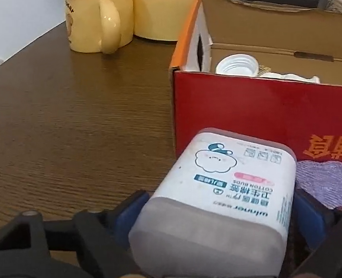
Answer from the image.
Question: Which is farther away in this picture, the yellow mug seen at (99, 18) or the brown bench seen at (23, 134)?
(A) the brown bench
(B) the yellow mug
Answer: B

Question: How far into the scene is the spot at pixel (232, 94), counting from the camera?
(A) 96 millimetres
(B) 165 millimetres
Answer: B

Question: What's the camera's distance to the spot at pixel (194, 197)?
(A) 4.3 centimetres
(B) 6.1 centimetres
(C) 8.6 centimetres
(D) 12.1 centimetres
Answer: D

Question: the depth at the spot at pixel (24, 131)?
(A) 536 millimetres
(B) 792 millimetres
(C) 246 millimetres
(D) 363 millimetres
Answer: C

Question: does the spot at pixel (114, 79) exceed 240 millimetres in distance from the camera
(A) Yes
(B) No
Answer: A

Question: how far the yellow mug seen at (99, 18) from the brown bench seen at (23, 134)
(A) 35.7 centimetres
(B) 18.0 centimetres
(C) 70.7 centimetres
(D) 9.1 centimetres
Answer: B

